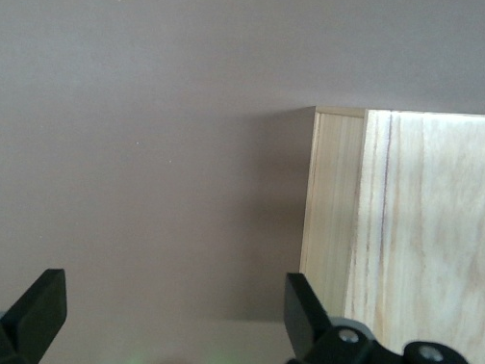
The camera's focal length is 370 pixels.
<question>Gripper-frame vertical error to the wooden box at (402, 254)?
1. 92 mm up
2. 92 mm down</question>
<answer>2</answer>
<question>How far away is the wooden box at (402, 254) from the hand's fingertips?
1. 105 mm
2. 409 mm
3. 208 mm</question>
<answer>2</answer>
